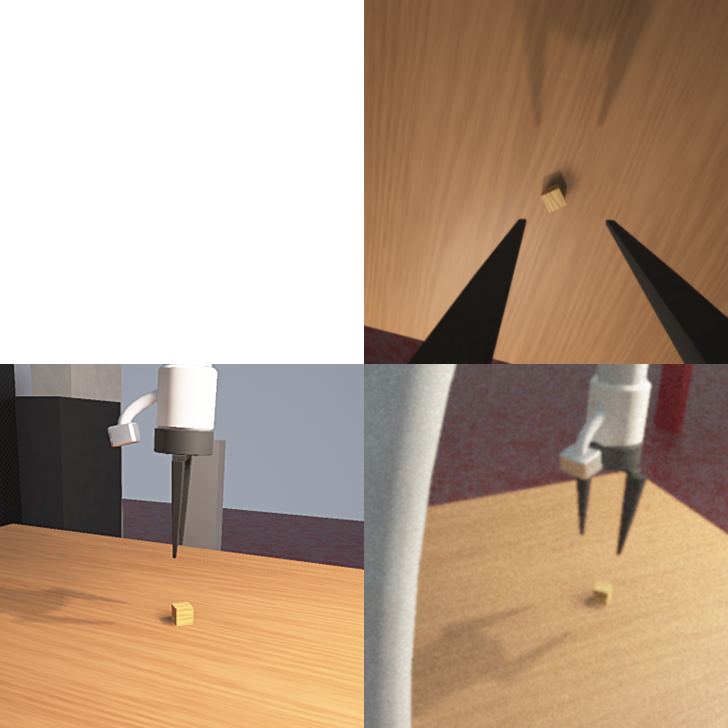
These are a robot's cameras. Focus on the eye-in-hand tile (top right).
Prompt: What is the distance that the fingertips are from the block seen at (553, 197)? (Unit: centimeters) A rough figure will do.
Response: 7 cm

